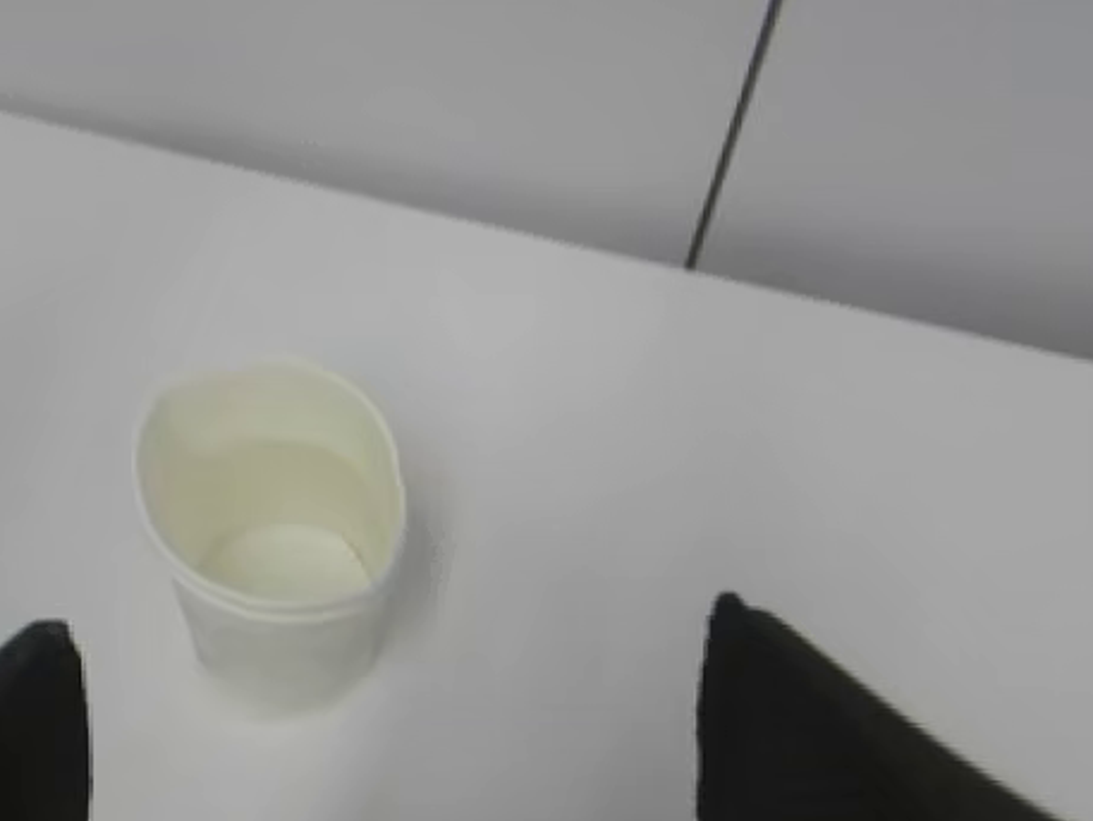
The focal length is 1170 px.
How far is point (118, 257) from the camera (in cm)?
45.6
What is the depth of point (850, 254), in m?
0.45
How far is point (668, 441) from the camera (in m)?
0.41
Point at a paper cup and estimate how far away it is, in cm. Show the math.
Location: (264, 463)
Edge pixels: (242, 372), (324, 699)
Apparent size = sqrt((324 - 242)**2 + (699 - 372)**2) = 337 px
Physical size ~ 9.4 cm
Distance = focal length * physical size / apparent size = 1170 * 9.4 / 337 = 32.6 cm
